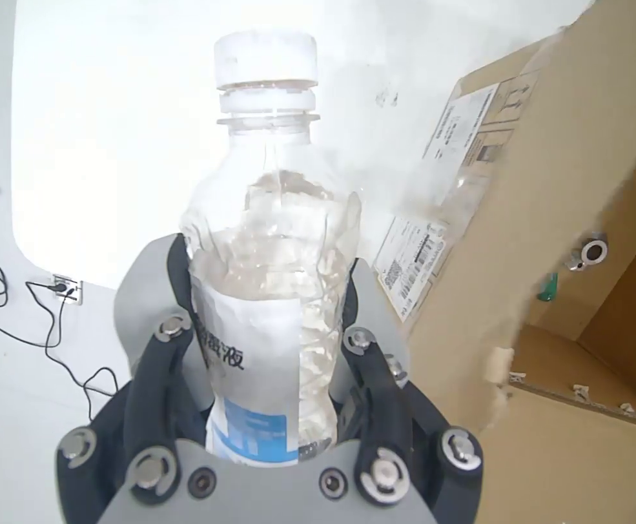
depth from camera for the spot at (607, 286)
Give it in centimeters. About 39 centimeters
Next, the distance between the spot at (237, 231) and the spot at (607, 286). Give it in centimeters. About 48 centimeters
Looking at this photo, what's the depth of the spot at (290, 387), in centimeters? About 11 centimeters
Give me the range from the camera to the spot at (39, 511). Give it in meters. About 1.33 meters
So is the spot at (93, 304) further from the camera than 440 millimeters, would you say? Yep
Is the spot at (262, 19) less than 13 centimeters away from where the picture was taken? Nope
